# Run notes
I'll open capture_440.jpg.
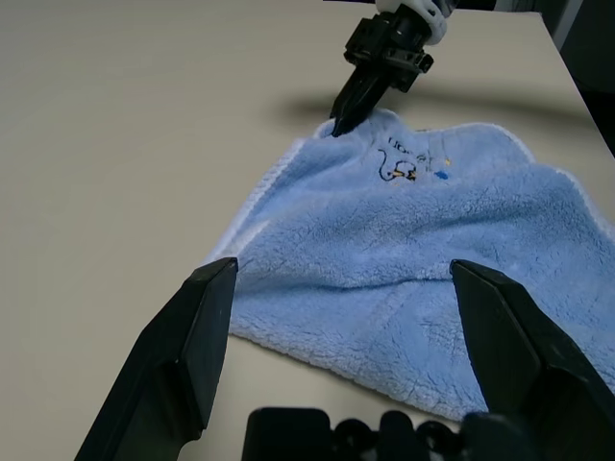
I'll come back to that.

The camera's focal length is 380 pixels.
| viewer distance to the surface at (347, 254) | 240 mm |
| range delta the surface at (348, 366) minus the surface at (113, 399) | 133 mm |
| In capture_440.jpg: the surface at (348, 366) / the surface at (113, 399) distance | 151 mm |
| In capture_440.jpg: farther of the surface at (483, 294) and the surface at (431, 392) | the surface at (431, 392) |
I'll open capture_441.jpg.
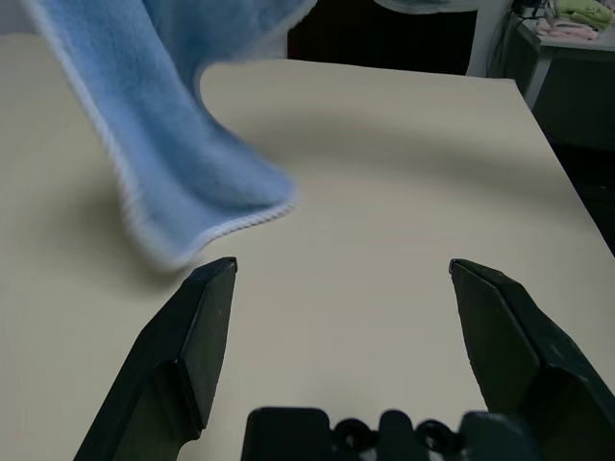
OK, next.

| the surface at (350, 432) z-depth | 65 mm |
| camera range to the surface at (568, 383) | 71 mm |
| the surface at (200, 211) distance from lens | 333 mm |
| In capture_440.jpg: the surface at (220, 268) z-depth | 113 mm |
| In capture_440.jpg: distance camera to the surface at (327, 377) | 208 mm |
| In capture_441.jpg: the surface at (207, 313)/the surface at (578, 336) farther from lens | the surface at (578, 336) |
